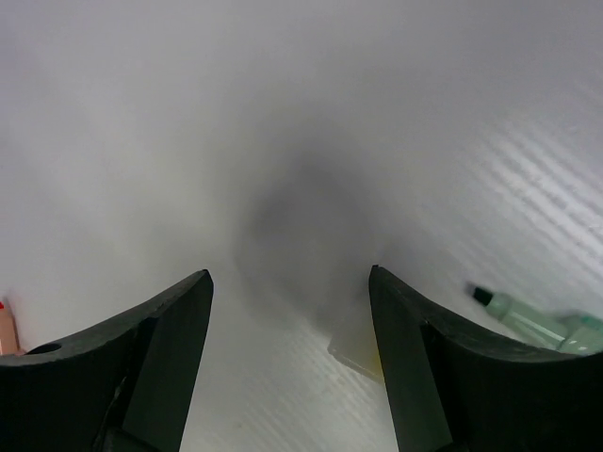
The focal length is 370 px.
In camera coordinates, the spot at pixel x=346, y=181 has a depth of 6 inches.
The depth gap between the spot at pixel x=514, y=375 and the farther spot at pixel x=296, y=98 is 4 inches.
The depth of the spot at pixel x=449, y=101 is 5 inches.
The spot at pixel x=545, y=251 appears at a camera distance of 5 inches.
The image puts the spot at pixel x=187, y=321 at a depth of 5 inches.
